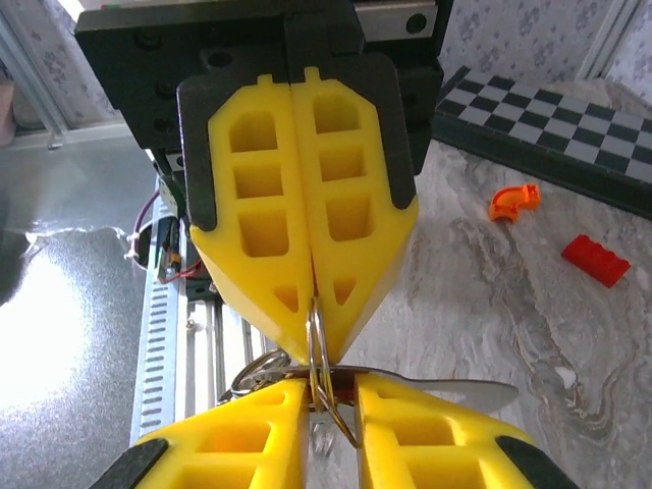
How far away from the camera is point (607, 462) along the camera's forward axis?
0.344 metres

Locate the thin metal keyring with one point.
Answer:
(317, 341)

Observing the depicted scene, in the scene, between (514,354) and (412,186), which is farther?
(514,354)

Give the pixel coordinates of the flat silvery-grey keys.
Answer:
[448,387]

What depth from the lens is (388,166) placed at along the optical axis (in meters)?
0.091

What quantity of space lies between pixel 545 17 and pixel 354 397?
2.829ft

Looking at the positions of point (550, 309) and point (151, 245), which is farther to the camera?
point (151, 245)

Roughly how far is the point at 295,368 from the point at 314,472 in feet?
0.994

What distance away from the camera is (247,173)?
90 mm

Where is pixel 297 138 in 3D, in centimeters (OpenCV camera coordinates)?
(-0.7, -2.5, 9.1)

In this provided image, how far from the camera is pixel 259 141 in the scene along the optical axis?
0.319 feet

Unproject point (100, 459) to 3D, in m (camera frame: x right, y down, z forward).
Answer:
(-0.202, 0.191, 0.350)

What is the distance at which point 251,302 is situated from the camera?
0.281ft

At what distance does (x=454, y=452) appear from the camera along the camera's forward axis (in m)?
0.060

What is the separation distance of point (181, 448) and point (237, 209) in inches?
1.86

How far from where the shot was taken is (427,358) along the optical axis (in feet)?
1.334

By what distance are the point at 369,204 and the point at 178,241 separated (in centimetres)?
46.8

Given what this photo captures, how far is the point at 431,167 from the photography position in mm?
599

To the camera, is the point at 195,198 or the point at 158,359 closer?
the point at 195,198
